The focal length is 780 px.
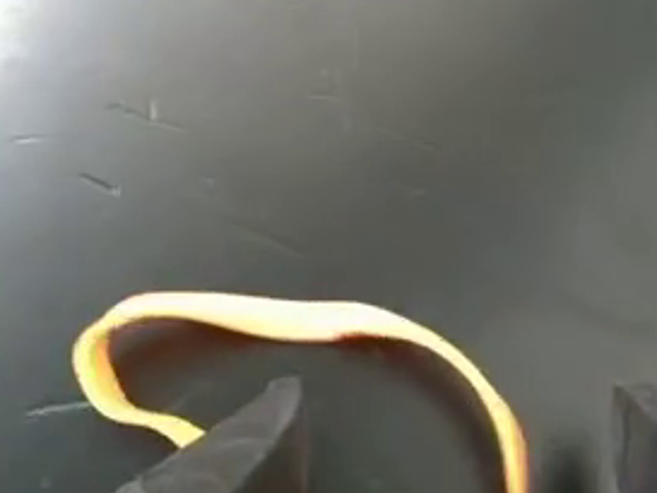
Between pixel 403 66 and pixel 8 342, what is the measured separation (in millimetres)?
86

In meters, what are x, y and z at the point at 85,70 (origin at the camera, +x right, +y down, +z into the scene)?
(-0.046, -0.034, 0.156)

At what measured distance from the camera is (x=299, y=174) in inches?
5.59

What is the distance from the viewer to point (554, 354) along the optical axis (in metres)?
0.124

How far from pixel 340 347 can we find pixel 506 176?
0.043 metres

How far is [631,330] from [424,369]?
3.5cm

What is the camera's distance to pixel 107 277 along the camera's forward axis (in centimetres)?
13.7

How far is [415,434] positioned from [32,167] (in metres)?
0.085

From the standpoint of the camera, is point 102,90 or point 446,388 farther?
point 102,90

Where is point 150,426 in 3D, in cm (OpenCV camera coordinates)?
(-2.8, 2.9, 12.4)

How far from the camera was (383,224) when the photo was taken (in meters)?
0.136

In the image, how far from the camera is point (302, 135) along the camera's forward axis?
0.145 metres

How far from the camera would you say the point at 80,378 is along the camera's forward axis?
129 millimetres

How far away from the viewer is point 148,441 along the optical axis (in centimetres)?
12.4

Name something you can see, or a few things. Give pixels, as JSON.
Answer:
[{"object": "orange rubber band", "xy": [316, 443]}]

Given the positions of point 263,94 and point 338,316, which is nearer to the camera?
point 338,316

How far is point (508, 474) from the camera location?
0.382 ft
